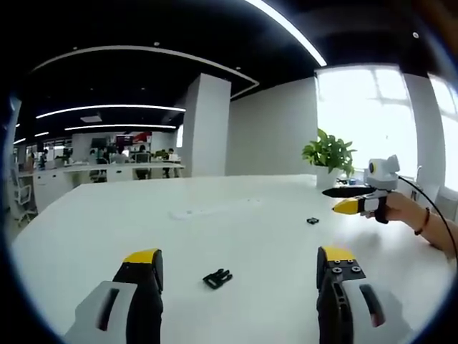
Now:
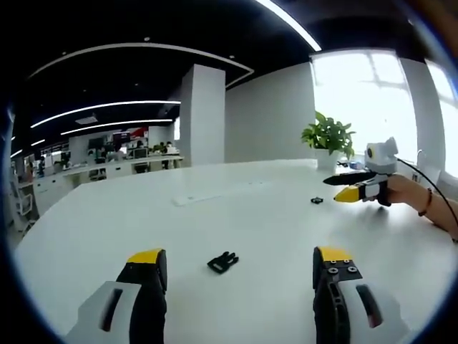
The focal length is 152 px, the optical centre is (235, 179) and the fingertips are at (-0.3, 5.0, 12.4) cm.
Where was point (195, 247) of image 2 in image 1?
[192, 262]
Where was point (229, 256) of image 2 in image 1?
[223, 273]
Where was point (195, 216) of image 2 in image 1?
[193, 230]
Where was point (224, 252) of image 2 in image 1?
[219, 269]
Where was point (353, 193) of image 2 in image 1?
[352, 205]
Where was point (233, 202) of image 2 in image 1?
[230, 219]
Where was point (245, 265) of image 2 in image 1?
[238, 282]
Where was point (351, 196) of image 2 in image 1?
[349, 207]
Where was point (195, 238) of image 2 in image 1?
[192, 253]
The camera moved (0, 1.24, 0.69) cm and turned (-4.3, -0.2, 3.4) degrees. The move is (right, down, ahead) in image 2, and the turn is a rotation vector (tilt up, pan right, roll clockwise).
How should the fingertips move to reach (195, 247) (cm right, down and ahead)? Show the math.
Match in image 1: (192, 262)
Lens distortion: too large to triangulate
Depth: about 16.0 cm
Right of the camera: about -4.6 cm
Down from the camera: about 8.0 cm
Offset = (right, down, depth) - fingertips = (-4.6, 8.0, 16.0) - (-0.3, 5.0, 12.4) = (-4.3, 3.0, 3.6) cm
Is that point where the fingertips would close? no
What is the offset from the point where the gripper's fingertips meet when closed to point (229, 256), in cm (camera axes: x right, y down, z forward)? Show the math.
Match in image 1: (223, 273)
Lens distortion: too large to triangulate
Depth: about 14.0 cm
Right of the camera: about -0.6 cm
Down from the camera: about 7.8 cm
Offset = (right, down, depth) - fingertips = (-0.6, 7.8, 14.0) - (-0.3, 5.0, 12.4) = (-0.3, 2.8, 1.6) cm
Is that point where the fingertips would close? no
